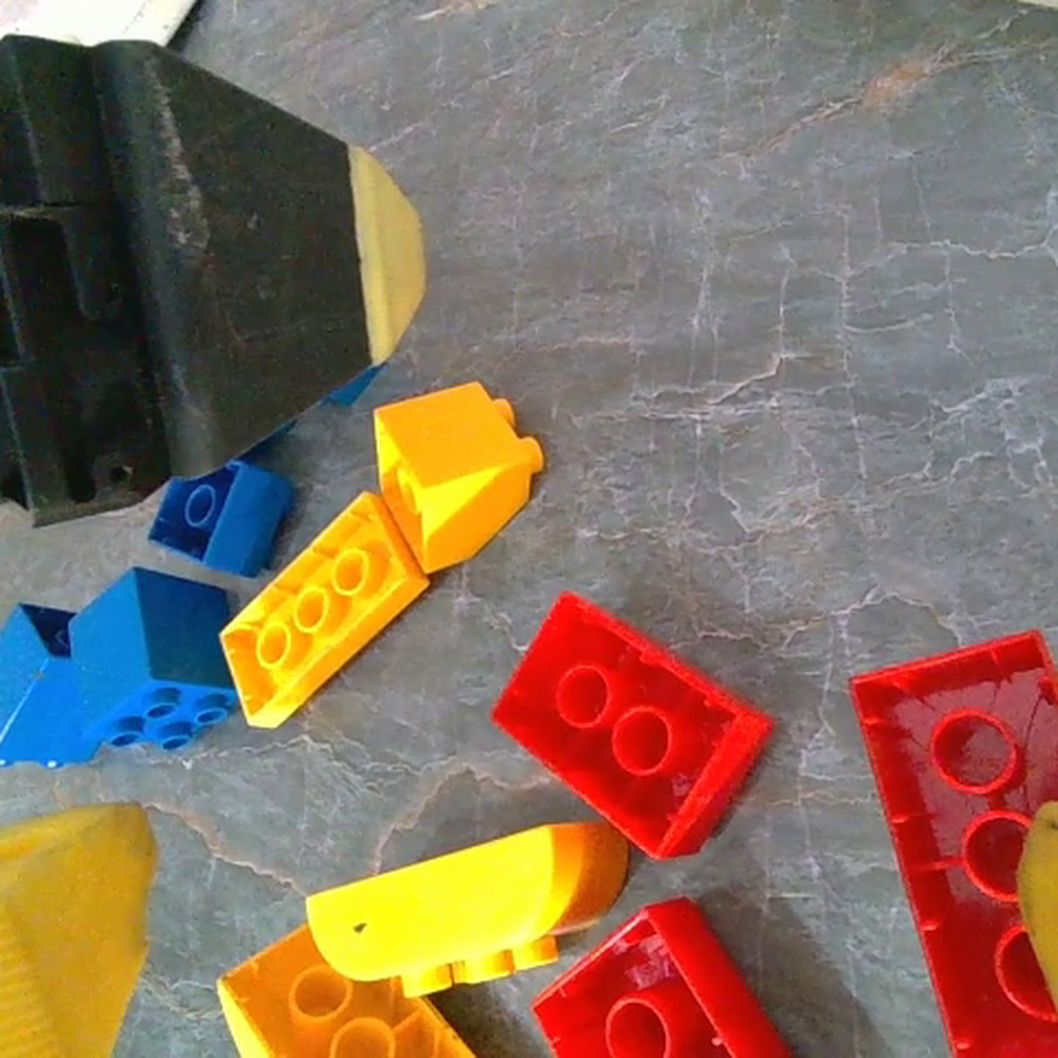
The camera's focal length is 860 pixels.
**Question:** Counting the curved yellow lego at 468,915 and the blue brick at 148,660, how many lie further left in the image than the blue brick at 148,660: none or one?
(A) none (B) one
**Answer:** A

**Question:** If the blue brick at 148,660 slid into the curved yellow lego at 468,915, which way would the curved yellow lego at 468,915 get knocked from the camera's view, left or right?
(A) left (B) right
**Answer:** B

